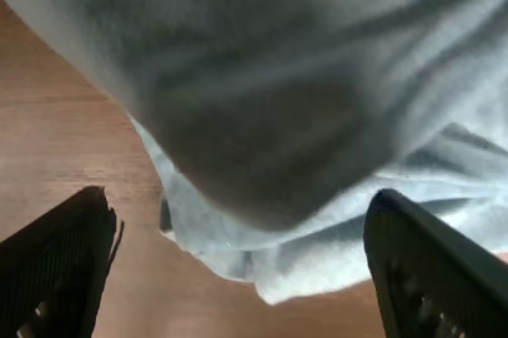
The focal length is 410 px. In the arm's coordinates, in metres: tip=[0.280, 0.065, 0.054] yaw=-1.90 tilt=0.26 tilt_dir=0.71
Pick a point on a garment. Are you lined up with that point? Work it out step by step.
Garment: at (351, 44)
Going straight down, the gripper lands at: (266, 187)
Offset right in the picture ≈ 0.023 m
Offset up in the picture ≈ 0.046 m
Picture right, in the arm's axes = (cos(yaw), sin(yaw)) = (cos(-1.90), sin(-1.90)) = (-0.323, -0.946)
Picture up, in the arm's axes = (-sin(yaw), cos(yaw)) = (0.946, -0.323)
Move = offset right · picture right + offset up · picture up = 0.023 · (-0.323, -0.946) + 0.046 · (0.946, -0.323) = (0.036, -0.037) m
New position = tip + move = (0.280, 0.065) + (0.036, -0.037) = (0.316, 0.028) m
Distance to move = √(0.036² + (-0.037)²) = 0.052 m
Lined up (within 0.02 m)? 0.052 ≥ 0.02, so no
